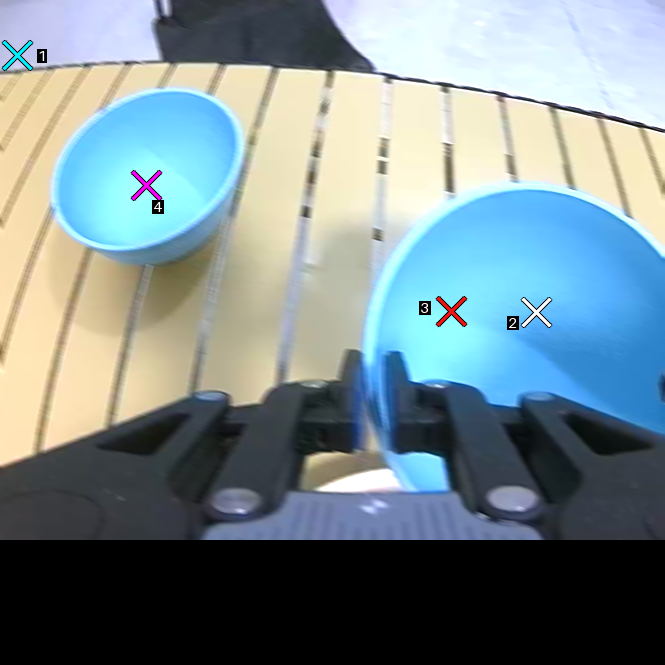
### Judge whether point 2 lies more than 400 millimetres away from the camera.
No

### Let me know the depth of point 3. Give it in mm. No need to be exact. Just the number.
195

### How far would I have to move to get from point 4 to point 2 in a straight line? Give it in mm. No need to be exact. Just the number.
315

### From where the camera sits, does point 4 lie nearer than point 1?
Yes

